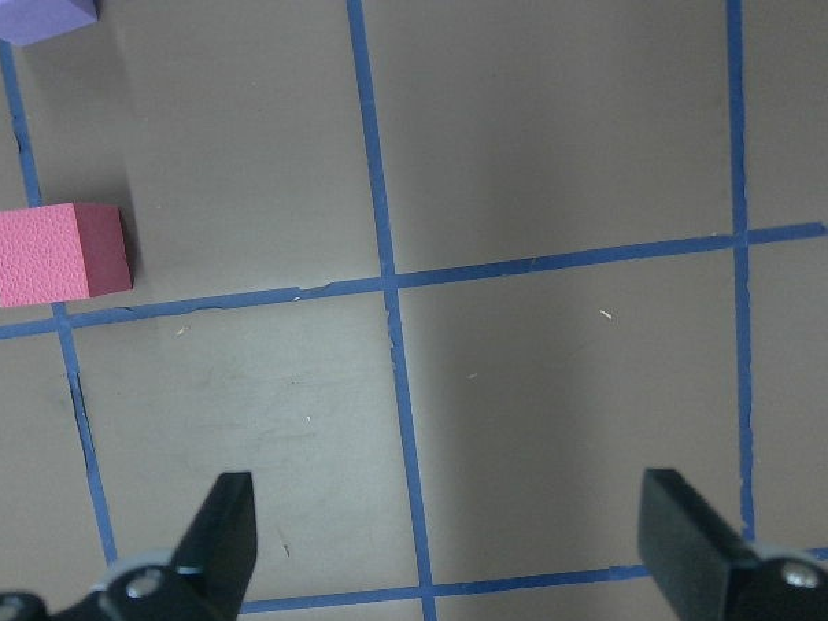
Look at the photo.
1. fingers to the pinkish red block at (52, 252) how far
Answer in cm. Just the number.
33.4
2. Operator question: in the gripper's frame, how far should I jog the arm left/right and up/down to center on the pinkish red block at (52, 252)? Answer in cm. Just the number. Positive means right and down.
-23.0, -3.5
